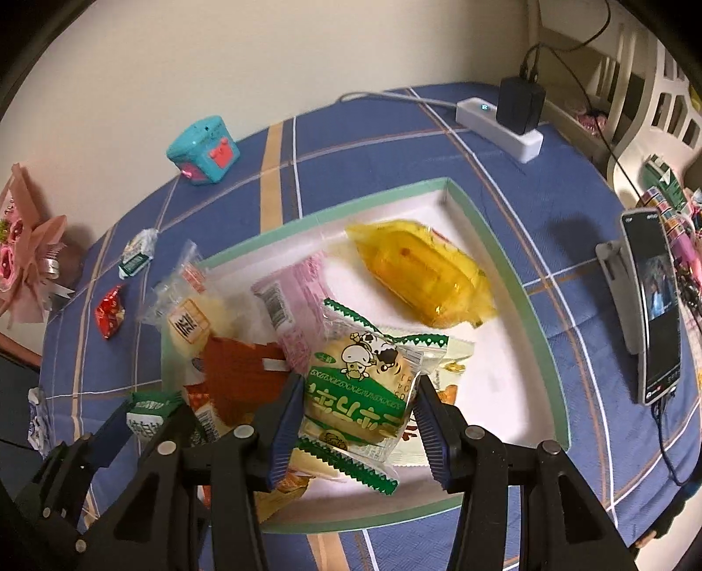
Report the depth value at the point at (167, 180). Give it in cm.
38.1 cm
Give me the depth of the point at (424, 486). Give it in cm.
14.9 cm
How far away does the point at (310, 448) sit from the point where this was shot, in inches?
4.2 in
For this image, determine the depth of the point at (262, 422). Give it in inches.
3.2 in
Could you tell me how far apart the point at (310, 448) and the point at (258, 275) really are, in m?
0.174 m
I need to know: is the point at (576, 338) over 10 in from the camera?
No
